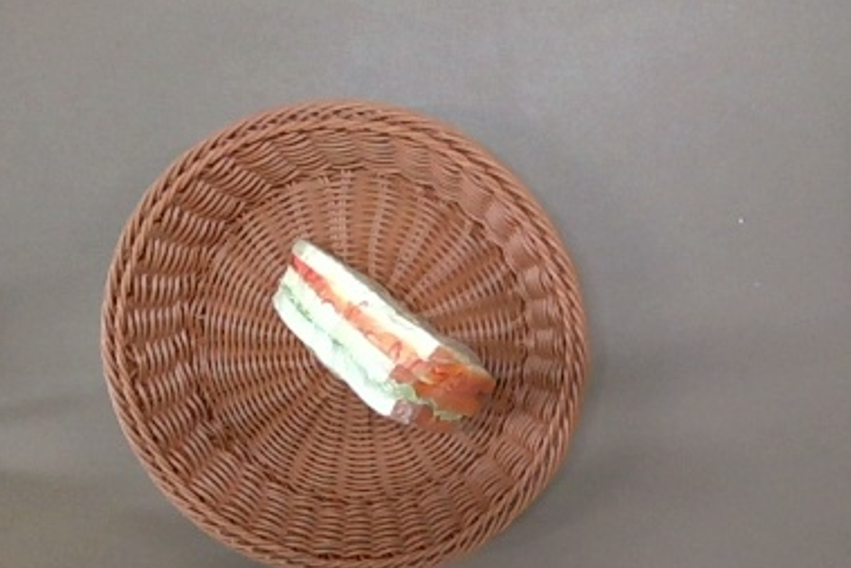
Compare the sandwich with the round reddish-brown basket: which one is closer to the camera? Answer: the sandwich
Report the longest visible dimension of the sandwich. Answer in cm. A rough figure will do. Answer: 15 centimeters
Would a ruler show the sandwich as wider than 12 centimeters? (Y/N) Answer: N
